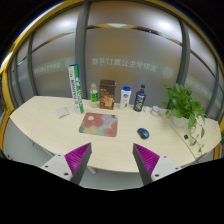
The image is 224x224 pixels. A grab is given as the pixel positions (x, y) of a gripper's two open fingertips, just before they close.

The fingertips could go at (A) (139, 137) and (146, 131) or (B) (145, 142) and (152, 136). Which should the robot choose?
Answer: A

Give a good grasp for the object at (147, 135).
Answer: [[142, 140], [150, 135]]

